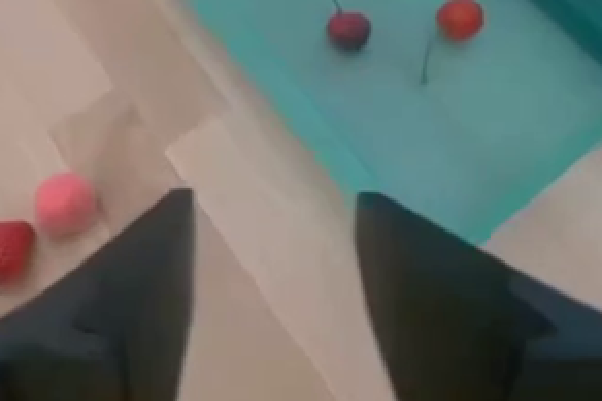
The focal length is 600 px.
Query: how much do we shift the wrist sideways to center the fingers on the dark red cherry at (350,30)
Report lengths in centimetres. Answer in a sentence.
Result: With respect to the gripper tips, the lateral displacement of the dark red cherry at (350,30) is 6.1 cm to the right.
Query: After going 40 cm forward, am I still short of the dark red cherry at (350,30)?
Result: no
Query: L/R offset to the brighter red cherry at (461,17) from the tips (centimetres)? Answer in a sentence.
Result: The off-center distance of the brighter red cherry at (461,17) from the gripper centerline is 12.5 cm to the right.
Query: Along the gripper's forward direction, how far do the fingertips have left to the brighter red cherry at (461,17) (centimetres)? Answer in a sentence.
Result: Projected onto the approach axis, the distance from the fingertips to the brighter red cherry at (461,17) comes to 24.6 cm.
